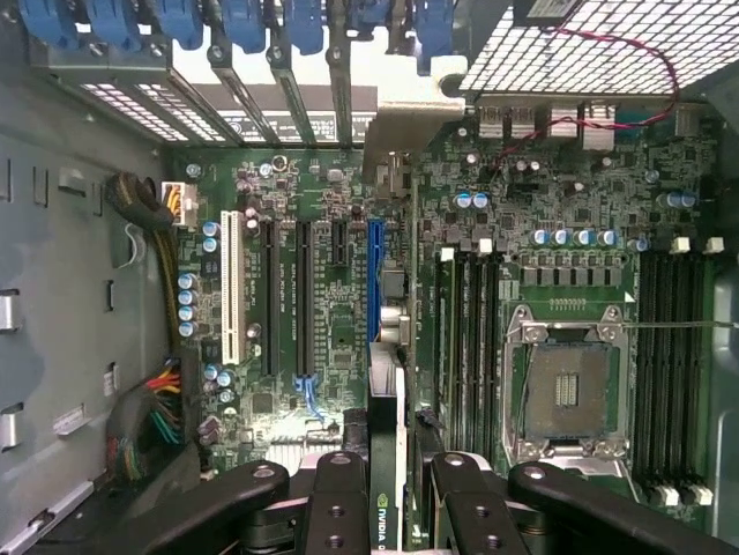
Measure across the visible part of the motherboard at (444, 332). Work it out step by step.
Actual size ≈ 30.7 cm
Opposite edges: (199, 351), (710, 312)
Size in pixels = √((710 - 199)² + (351 - 312)²) = 512 px
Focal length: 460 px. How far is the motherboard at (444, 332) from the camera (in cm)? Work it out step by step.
Depth = focal length × actual size / size in pixels = 460 × 30.7 / 512 = 27.6 cm
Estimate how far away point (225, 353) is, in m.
0.25
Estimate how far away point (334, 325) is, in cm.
26.8
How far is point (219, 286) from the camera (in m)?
0.26
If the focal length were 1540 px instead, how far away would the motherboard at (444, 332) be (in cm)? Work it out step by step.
Depth = focal length × actual size / size in pixels = 1540 × 30.7 / 512 = 92.3 cm
